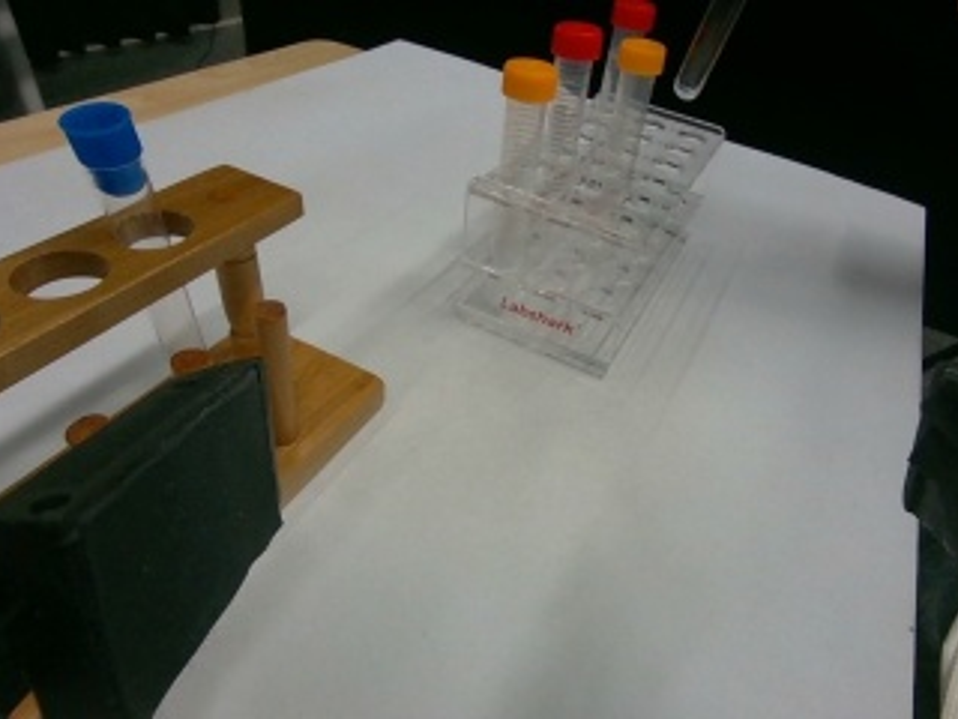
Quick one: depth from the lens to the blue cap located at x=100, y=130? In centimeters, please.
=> 16.1 centimeters
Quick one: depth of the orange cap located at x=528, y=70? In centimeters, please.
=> 24.6 centimeters
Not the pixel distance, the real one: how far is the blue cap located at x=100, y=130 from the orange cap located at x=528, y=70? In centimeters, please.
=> 14.6 centimeters
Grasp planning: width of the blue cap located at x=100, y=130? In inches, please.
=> 0.6 inches
